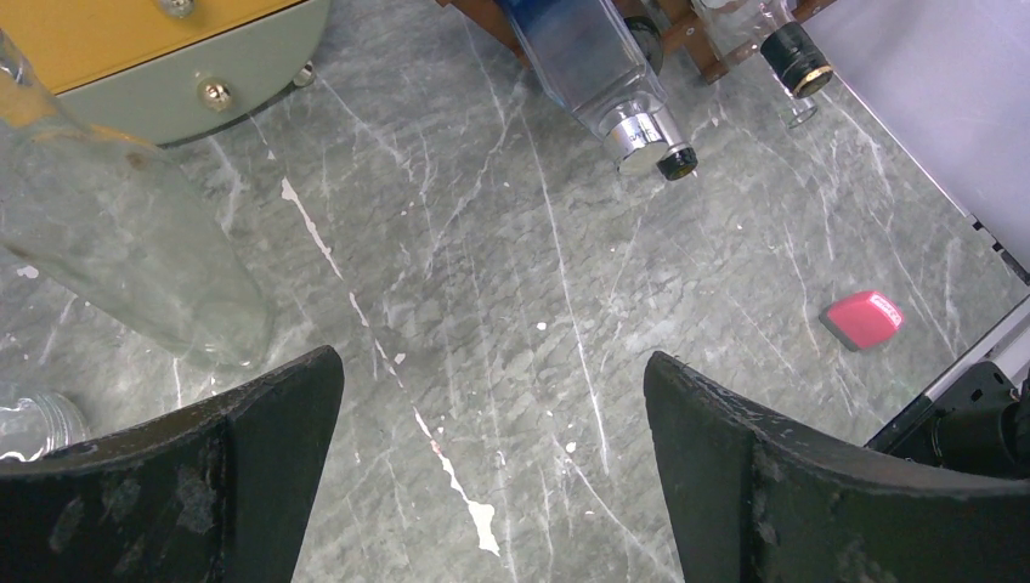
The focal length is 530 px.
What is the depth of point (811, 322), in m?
0.469
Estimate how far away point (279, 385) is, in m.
0.111
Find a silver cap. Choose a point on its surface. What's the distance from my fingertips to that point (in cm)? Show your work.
Where the fingertips would meet: pixel (492, 356), depth ≈ 14.9 cm
Silver cap: pixel (634, 142), depth ≈ 30.4 cm
Forward = object depth - fingertip depth = 30.4 - 14.9 = 15.5 cm
Right of the fingertips ≈ 7.6 cm
Down from the fingertips ≈ -10.6 cm
Distance = √(forward² + right² + down²) = √(15.5² + 7.6² + (-10.6)²) = 20.3 cm
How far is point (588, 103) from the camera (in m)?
0.312
